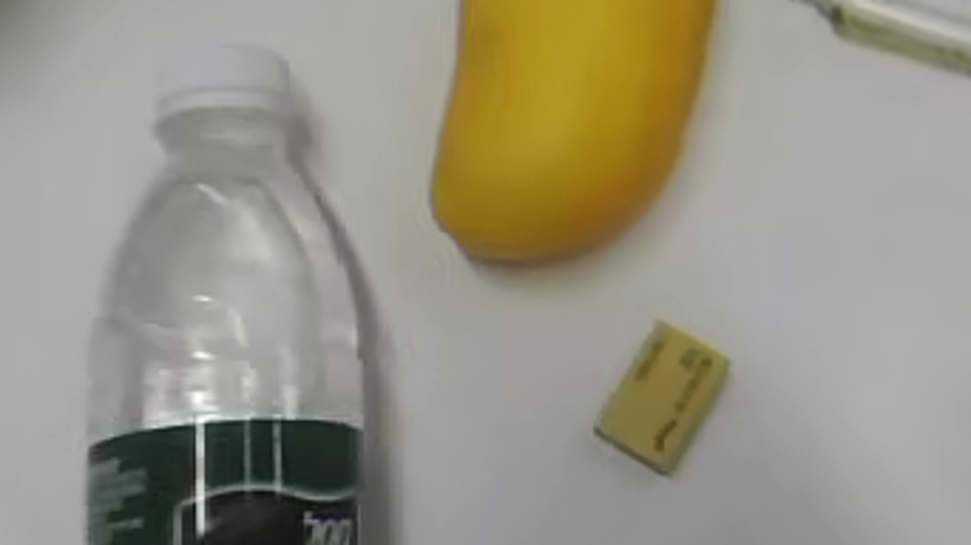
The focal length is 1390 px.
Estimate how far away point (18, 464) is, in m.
0.332
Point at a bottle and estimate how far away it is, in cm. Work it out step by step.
Location: (225, 350)
Endpoints: (91, 438), (361, 429)
Apparent span = √((361 − 91)² + (438 − 429)²) = 270 px
Actual span ≈ 5.4 cm
Depth = focal length × actual span ÷ apparent span = 1390 × 5.4 ÷ 270 = 27.8 cm
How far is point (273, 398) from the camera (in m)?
0.287
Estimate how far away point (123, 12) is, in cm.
37.0
